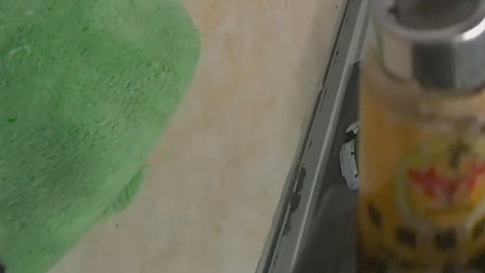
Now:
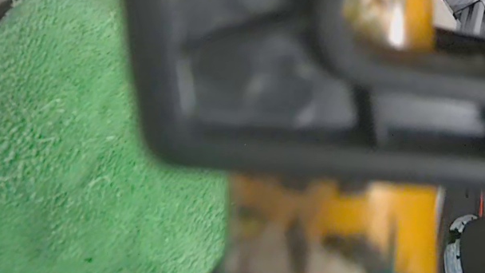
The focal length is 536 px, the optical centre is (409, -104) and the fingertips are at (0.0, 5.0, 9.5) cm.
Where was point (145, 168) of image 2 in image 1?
[65, 43]
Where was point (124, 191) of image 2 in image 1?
[45, 61]
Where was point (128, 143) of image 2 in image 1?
[48, 19]
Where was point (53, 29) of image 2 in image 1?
out of view
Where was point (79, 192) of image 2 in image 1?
out of view
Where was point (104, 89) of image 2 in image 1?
out of view
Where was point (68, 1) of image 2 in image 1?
out of view
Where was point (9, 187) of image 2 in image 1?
out of view
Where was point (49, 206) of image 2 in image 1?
out of view
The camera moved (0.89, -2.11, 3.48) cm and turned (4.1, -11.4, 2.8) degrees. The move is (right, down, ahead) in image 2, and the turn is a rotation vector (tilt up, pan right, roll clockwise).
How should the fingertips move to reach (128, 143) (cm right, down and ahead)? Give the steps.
Same point in image 1: (48, 19)
Lens distortion: small, but non-square pixels can throw off triangulation
Depth ≈ 21.7 cm
Right of the camera ≈ -11.5 cm
Down from the camera ≈ 9.3 cm
Offset = (right, down, depth) - fingertips = (-11.5, 9.3, 21.7) - (0.0, 5.0, 9.5) = (-11.5, 4.3, 12.2) cm
Between the fingers? no
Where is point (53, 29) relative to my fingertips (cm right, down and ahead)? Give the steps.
Same point in image 1: out of view, so can't triangulate
Depth ≈ 21.8 cm
Right of the camera ≈ -14.5 cm
Down from the camera ≈ 5.1 cm
Offset = (right, down, depth) - fingertips = (-14.5, 5.1, 21.8) - (0.0, 5.0, 9.5) = (-14.5, 0.1, 12.3) cm
Between the fingers? no
